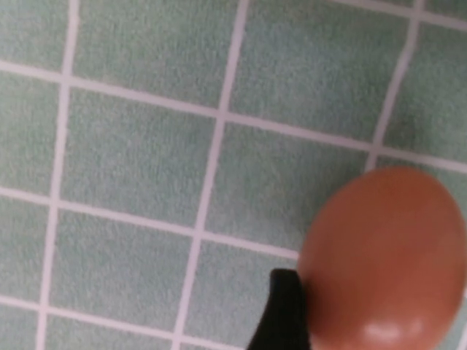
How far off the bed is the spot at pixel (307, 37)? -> 0.000 metres
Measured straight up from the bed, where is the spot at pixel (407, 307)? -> 0.042 metres
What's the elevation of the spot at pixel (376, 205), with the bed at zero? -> 0.031 metres
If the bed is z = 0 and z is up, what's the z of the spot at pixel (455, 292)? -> 0.037 metres
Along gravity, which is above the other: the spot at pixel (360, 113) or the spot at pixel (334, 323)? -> The spot at pixel (334, 323)
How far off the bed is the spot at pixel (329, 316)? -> 0.038 metres
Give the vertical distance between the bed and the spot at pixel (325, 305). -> 0.036 metres
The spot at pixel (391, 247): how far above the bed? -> 0.037 metres
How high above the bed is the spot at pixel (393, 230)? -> 0.036 metres
